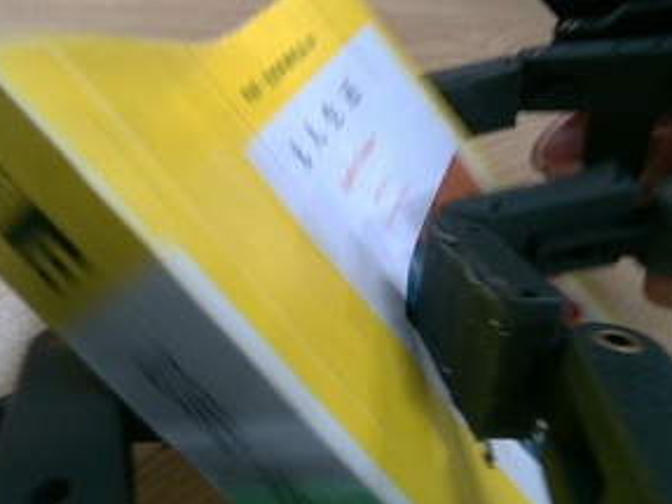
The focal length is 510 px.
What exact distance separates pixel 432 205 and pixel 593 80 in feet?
0.233

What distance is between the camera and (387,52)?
0.158 meters

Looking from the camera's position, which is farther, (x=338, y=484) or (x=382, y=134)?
(x=382, y=134)

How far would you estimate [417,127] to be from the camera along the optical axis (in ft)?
0.503

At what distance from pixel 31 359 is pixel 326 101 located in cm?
8.9

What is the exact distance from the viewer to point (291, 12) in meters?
0.129

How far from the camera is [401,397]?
9.2cm

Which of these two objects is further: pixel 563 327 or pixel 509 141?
pixel 509 141

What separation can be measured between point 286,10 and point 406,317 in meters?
0.083

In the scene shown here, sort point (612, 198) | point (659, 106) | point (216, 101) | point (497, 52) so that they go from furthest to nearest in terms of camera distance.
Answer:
1. point (497, 52)
2. point (659, 106)
3. point (612, 198)
4. point (216, 101)

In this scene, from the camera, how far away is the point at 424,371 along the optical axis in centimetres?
9.7

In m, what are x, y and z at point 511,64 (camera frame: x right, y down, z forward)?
(0.056, -0.061, 0.173)

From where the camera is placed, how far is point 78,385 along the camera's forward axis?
6.2 cm

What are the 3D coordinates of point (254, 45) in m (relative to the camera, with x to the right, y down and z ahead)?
(-0.019, -0.046, 0.113)

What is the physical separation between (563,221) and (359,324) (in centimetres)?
5.5

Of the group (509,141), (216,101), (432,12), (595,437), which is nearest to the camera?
(595,437)

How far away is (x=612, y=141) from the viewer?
17.5 centimetres

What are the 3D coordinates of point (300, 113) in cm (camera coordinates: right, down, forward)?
(-0.8, -3.1, 11.6)

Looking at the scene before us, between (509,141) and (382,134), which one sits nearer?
(382,134)

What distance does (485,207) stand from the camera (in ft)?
0.383

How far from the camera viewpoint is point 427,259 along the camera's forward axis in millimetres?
98

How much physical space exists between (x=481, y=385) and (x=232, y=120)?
0.064 m
